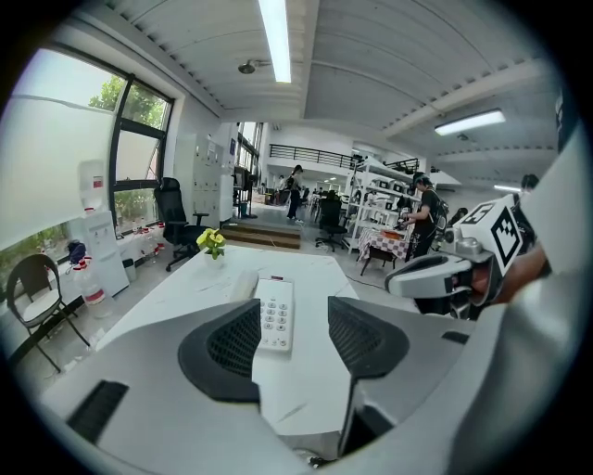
100 cm: is the point at 225,177 farther than that from the camera?
Yes
Judging by depth only, is the point at 334,182 nearer to the viewer than the point at 307,117?
No
Could you estimate how far the point at 182,176 is from the camera?
175 cm
What distance separates the point at 410,134 from the camera?
225 cm
please estimate depth for the point at 378,215
601 cm
Depth to the point at 337,203, please.
311 cm
The point at 337,203 is how far from the point at 225,177?
259 cm
